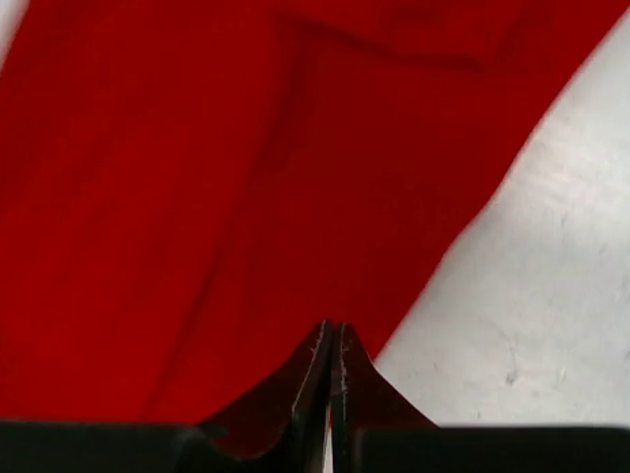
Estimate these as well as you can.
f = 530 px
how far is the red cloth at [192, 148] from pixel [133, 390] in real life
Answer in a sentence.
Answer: The red cloth at [192, 148] lies at a distance from pixel [133, 390] of about 11.6 cm.
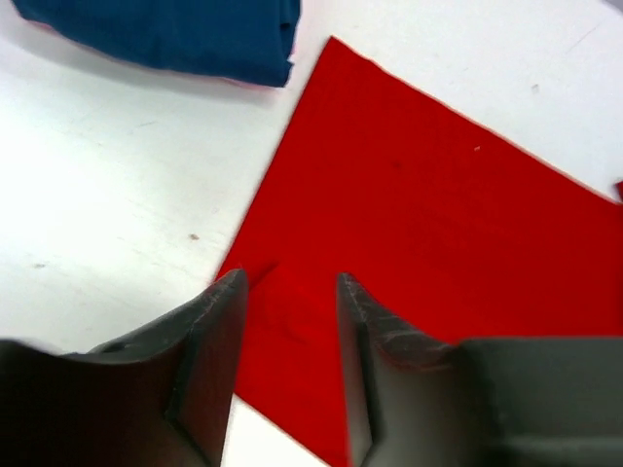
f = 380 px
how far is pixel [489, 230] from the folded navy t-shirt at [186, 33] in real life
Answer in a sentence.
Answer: Pixel [489, 230] lies at a distance from the folded navy t-shirt at [186, 33] of about 32.5 cm.
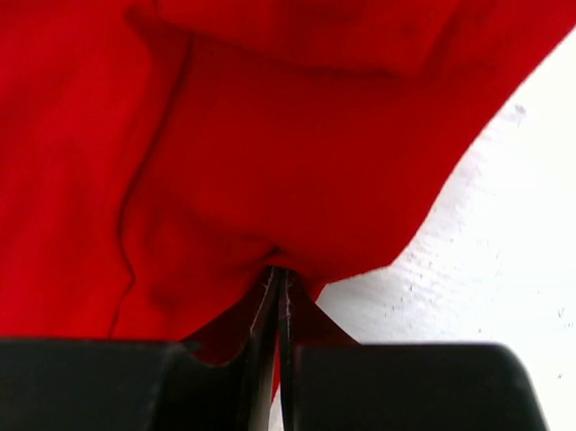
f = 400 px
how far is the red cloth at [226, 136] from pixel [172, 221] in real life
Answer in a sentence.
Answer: The red cloth at [226, 136] lies at a distance from pixel [172, 221] of about 3.7 cm.
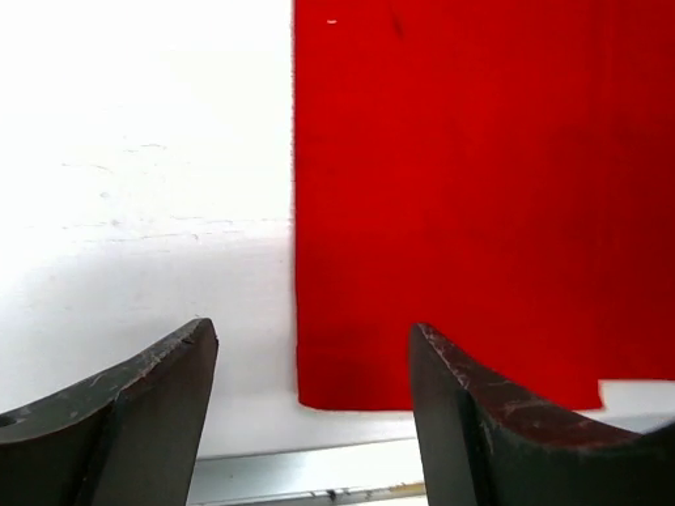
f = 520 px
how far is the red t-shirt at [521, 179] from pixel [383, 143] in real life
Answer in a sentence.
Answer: The red t-shirt at [521, 179] lies at a distance from pixel [383, 143] of about 5.7 cm.
